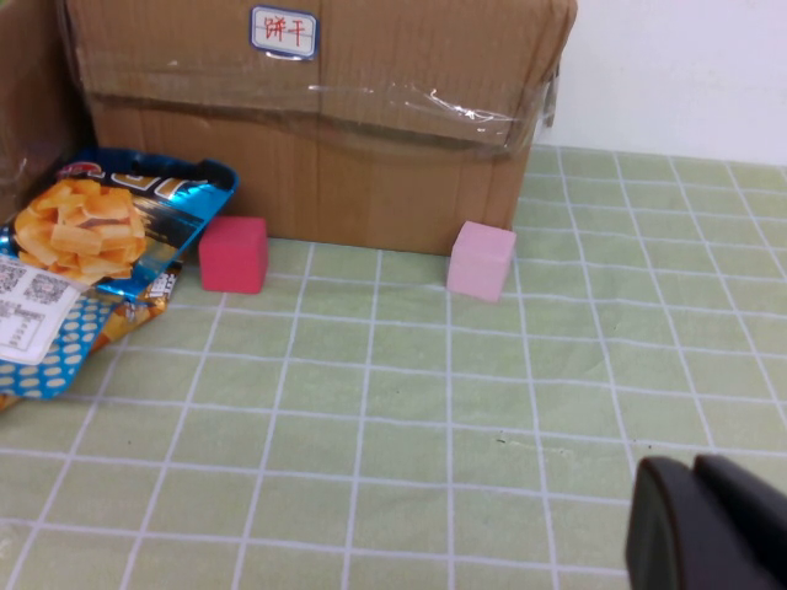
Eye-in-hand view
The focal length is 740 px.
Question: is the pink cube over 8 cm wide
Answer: No.

